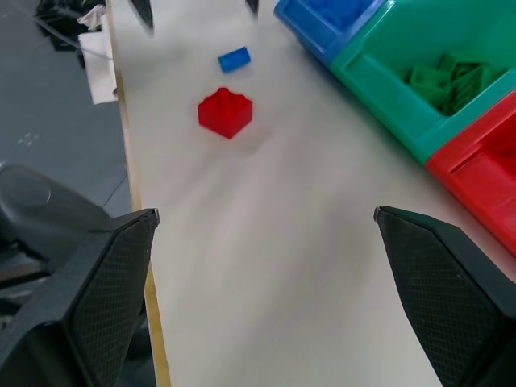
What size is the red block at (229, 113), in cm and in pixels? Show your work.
Physical size ≈ 4.0 cm
Opposite edges: (203, 100), (247, 122)
Size in pixels = √((247 − 203)² + (122 − 100)²) = 49 px
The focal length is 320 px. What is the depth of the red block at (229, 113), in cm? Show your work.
Depth = focal length × physical size / size in pixels = 320 × 4.0 / 49 = 26.1 cm
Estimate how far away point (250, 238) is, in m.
0.203
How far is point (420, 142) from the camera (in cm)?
21.4
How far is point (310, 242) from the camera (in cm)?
20.0
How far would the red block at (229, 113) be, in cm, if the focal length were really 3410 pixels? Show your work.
Depth = focal length × physical size / size in pixels = 3410 × 4.0 / 49 = 278.4 cm
